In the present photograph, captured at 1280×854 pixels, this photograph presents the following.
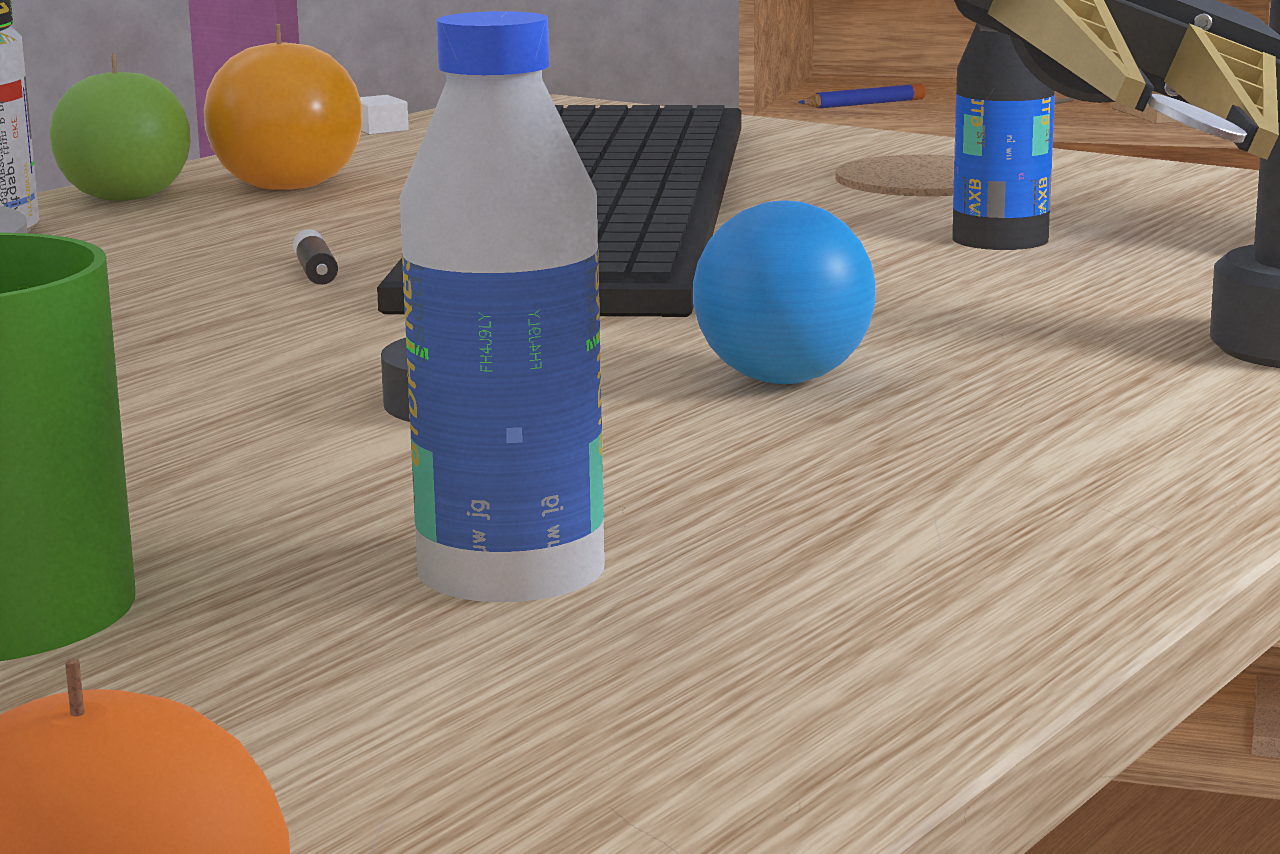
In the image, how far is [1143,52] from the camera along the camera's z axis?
59.8cm

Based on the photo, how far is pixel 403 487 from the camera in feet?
2.380

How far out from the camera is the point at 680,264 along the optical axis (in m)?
0.953

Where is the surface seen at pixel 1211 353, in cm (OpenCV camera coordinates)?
(21.8, -2.8, 86.1)

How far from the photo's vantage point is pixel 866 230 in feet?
3.524

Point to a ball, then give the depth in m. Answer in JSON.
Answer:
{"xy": [784, 292], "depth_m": 0.792}

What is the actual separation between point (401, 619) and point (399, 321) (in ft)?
1.058

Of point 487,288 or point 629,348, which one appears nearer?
point 487,288

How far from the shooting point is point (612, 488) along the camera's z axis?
72.1 centimetres

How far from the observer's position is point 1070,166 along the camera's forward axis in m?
1.217

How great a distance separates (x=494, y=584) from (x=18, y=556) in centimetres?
12.8

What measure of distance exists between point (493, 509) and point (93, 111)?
23.10 inches

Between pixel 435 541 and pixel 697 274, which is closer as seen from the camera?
pixel 435 541

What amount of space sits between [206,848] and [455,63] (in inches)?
10.64

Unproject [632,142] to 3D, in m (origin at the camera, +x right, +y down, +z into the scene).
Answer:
(-0.004, -0.152, 1.210)

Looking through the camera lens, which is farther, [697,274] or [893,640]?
[697,274]

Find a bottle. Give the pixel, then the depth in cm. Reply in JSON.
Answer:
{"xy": [1001, 148], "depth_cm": 101.7}

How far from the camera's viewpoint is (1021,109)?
3.319 feet

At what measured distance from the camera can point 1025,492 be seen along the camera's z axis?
0.712 meters
